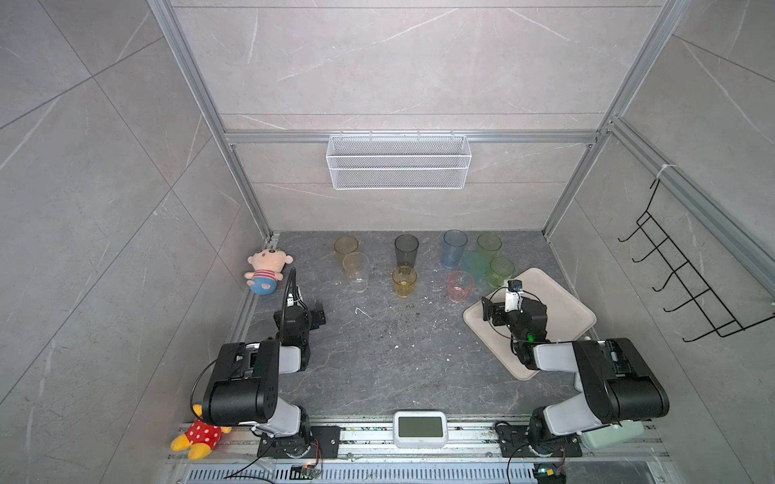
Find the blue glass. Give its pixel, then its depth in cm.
(455, 240), 102.3 cm
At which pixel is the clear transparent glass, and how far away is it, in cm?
(355, 263), 102.8 cm
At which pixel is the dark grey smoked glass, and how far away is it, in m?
(406, 245), 1.002 m
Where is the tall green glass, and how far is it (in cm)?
(491, 246), 100.3 cm
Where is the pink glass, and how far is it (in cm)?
(459, 284), 106.1 cm
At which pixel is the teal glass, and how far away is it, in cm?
(476, 262), 104.8 cm
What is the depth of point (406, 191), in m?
1.12
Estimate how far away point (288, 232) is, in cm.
124.4
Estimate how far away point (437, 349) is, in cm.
91.3
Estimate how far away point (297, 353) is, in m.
0.68
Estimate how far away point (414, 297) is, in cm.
103.1
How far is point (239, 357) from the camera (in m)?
0.52
